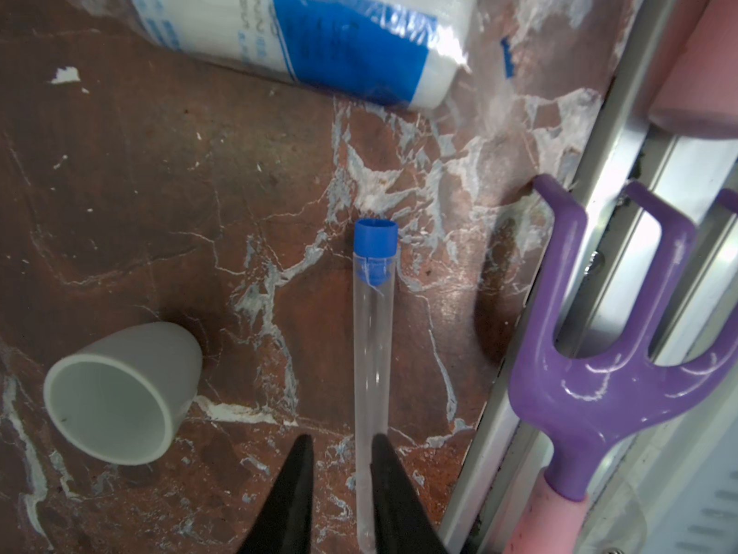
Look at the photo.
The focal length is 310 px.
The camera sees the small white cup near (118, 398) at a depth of 11.1 cm.
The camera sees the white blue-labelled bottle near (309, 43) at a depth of 7.4 cm.
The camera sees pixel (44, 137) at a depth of 10.6 cm.
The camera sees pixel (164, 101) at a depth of 10.3 cm.
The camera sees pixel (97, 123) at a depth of 10.5 cm.
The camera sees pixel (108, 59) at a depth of 9.9 cm.
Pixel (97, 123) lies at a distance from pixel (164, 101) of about 2.8 cm.
